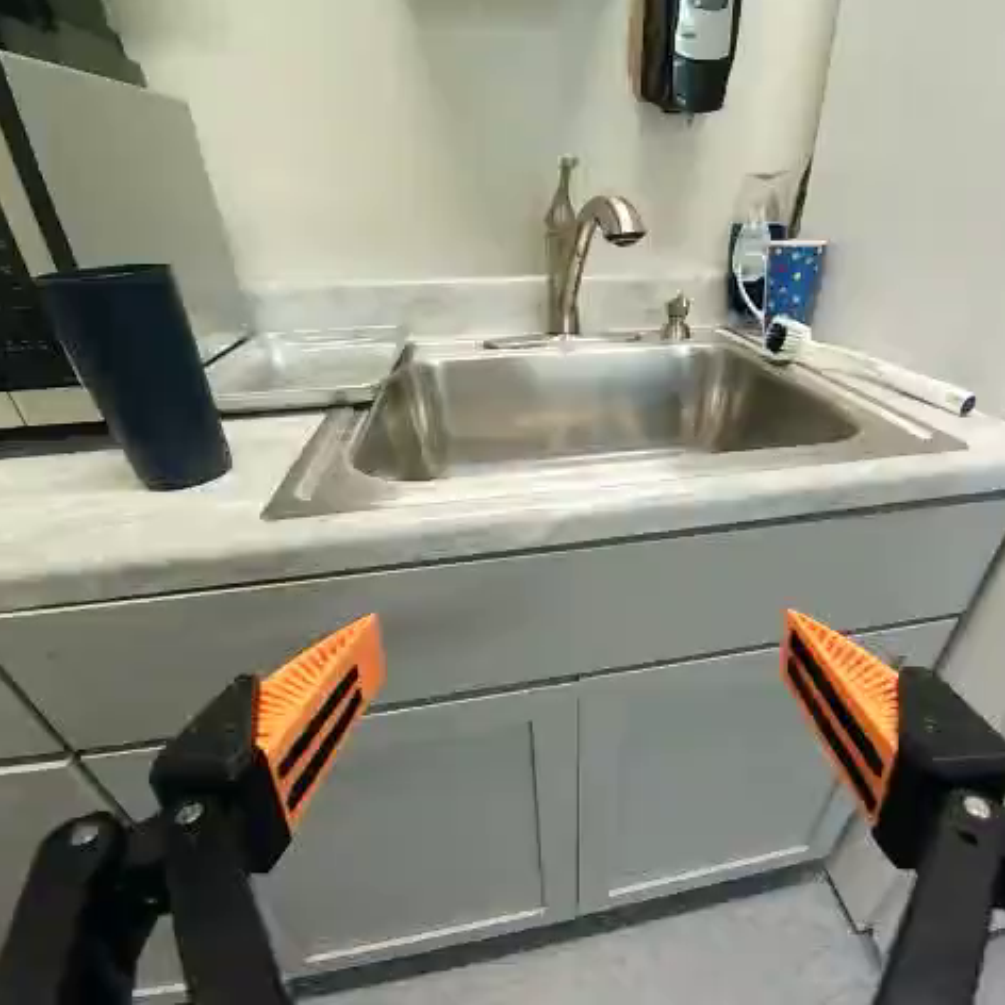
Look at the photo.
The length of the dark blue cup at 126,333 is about one hundred seventy millimetres.
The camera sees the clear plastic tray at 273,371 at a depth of seven hundred one millimetres.
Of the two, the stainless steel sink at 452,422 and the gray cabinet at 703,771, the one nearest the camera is the gray cabinet.
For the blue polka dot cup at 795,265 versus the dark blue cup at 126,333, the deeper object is the blue polka dot cup.
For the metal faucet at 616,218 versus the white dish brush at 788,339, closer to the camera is the metal faucet.
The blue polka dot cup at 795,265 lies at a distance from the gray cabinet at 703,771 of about seven hundred forty-four millimetres.
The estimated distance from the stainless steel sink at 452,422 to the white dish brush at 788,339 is five hundred eleven millimetres.
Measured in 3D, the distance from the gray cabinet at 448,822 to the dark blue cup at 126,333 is five hundred sixty-one millimetres.
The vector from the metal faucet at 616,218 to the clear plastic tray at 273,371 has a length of five hundred two millimetres.
